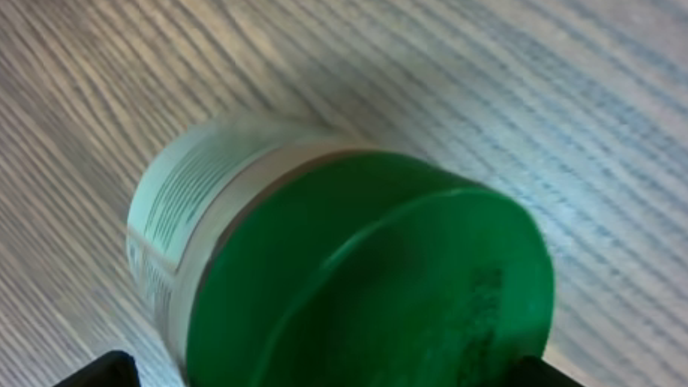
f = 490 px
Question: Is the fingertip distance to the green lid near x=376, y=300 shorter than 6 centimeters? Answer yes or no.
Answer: Yes.

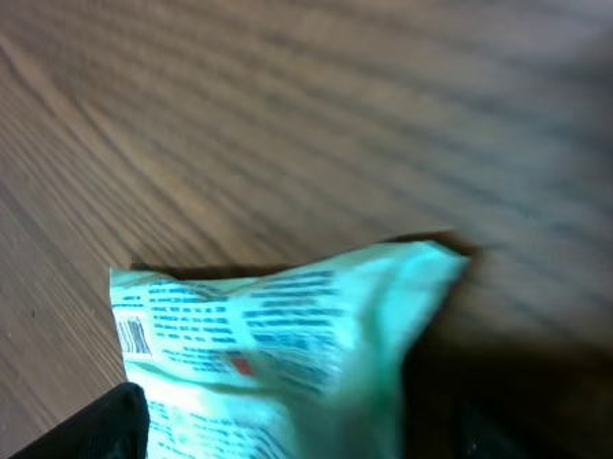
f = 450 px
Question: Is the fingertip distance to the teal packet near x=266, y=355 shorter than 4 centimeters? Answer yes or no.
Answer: Yes.

